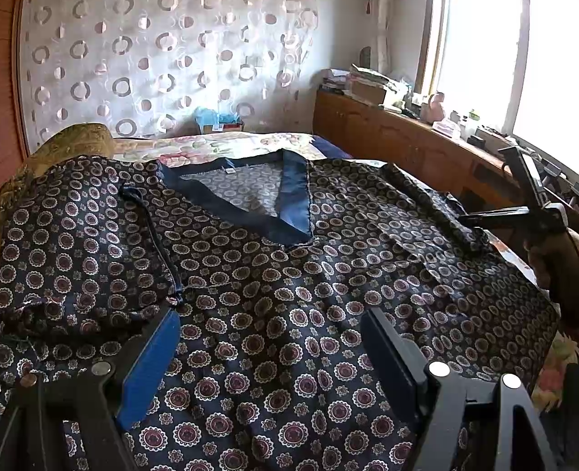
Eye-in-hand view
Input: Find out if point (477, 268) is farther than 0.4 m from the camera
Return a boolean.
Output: False
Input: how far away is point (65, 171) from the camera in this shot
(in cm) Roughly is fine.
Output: Close to 23 cm.
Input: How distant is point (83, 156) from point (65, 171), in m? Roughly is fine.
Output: Approximately 0.04 m.
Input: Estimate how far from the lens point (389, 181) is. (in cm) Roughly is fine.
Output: That's 46 cm.
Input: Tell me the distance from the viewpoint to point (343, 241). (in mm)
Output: I'd say 303 mm.
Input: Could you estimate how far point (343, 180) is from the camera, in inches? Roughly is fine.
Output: Approximately 17 in.
